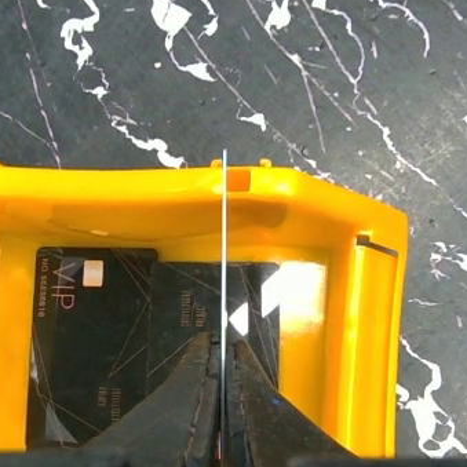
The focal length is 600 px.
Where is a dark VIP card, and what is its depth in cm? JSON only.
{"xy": [90, 302], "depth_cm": 25.1}
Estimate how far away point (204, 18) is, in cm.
25.9
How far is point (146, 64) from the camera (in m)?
0.26
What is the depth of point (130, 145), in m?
0.26
